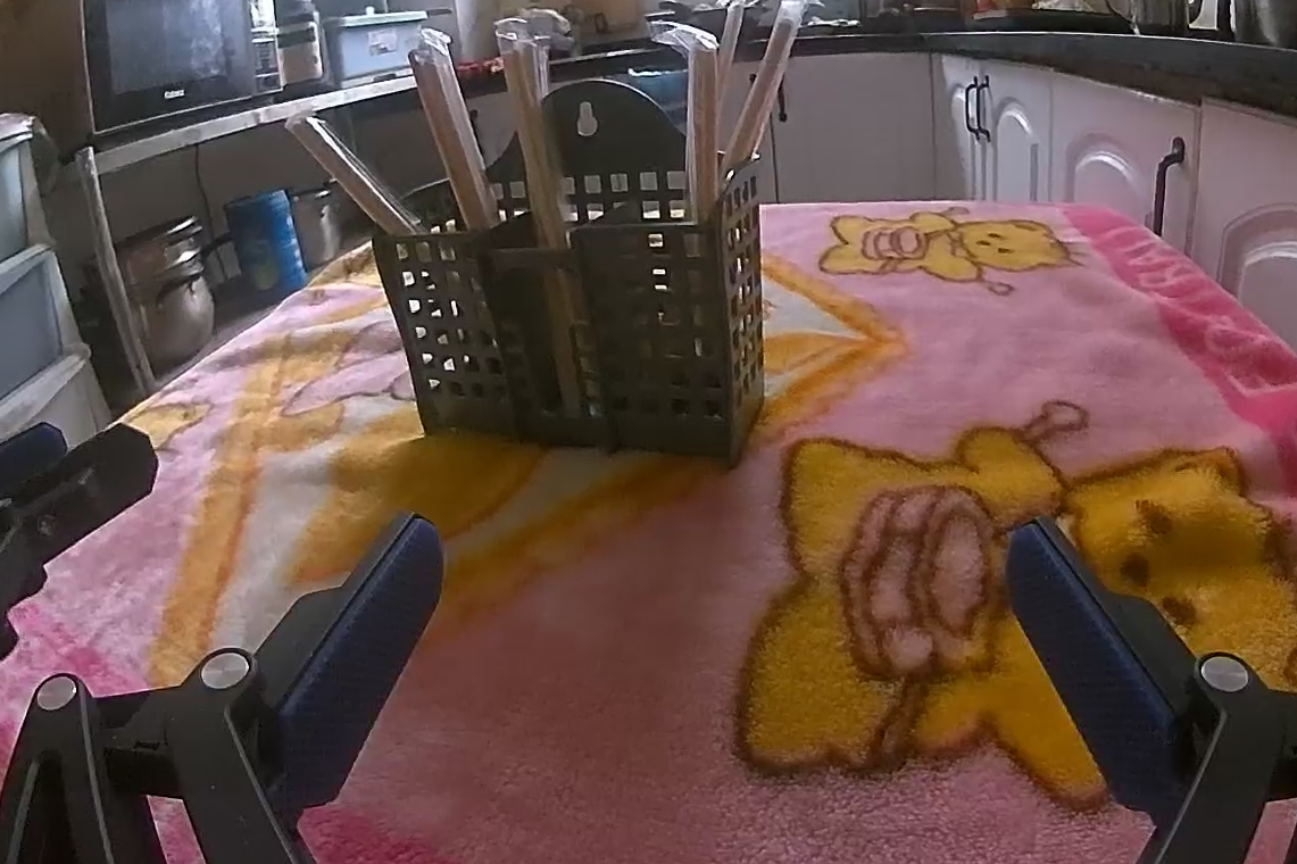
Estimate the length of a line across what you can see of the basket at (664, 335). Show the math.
Physical size ≈ 17.8 cm
Edge pixels: (556, 443), (590, 81)
Size in pixels = sqrt((590 - 556)^2 + (443 - 81)^2) = 364 px
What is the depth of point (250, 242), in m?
1.044
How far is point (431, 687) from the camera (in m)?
0.192
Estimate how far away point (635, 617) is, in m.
0.220
